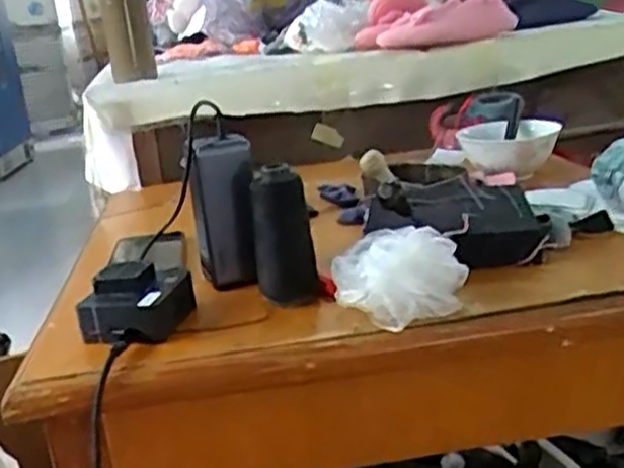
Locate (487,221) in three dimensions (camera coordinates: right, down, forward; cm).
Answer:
(15.3, -1.1, 67.2)

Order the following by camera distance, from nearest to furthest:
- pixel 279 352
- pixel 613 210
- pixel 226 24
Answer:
pixel 279 352 → pixel 613 210 → pixel 226 24

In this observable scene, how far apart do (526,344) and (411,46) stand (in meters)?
0.888

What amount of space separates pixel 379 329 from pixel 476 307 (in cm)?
7.9

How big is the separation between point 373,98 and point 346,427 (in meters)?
0.954

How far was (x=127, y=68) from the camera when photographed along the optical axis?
1.257 meters

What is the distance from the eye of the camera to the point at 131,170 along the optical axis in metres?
1.172

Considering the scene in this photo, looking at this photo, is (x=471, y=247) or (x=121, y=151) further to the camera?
(x=121, y=151)

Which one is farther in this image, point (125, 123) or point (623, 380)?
point (125, 123)

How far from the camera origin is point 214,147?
705 mm

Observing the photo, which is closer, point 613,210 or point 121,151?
point 613,210

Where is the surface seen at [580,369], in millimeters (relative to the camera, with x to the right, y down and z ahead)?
(206, 104, 595)

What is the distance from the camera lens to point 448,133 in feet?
3.895

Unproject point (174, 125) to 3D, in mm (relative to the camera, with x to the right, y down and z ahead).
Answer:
(-216, -171, 1198)

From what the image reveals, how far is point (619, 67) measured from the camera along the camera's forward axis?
1.235 m

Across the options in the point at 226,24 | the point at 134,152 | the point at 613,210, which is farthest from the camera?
the point at 226,24

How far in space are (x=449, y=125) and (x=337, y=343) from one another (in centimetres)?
68.2

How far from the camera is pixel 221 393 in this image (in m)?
0.565

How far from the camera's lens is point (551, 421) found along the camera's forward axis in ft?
2.028

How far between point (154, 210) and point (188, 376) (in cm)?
61.7

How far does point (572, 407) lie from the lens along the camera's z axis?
2.003ft

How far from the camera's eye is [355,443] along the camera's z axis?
1.965 feet

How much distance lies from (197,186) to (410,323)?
9.32 inches
